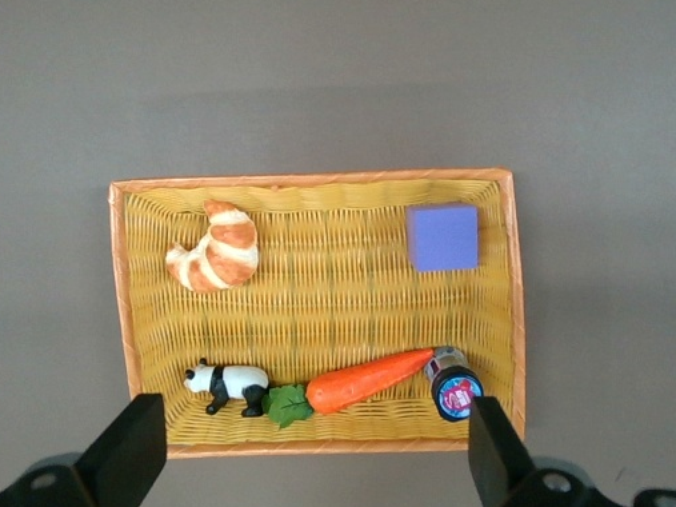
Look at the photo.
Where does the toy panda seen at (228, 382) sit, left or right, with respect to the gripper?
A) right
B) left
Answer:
B
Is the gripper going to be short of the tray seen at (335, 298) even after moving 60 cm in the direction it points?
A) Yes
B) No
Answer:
B
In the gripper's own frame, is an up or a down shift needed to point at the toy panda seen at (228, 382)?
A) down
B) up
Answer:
A
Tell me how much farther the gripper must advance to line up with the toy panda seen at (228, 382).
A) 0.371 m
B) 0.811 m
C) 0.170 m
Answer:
A
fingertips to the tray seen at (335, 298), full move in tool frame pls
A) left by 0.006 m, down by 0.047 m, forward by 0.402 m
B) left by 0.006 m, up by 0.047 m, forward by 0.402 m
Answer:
A
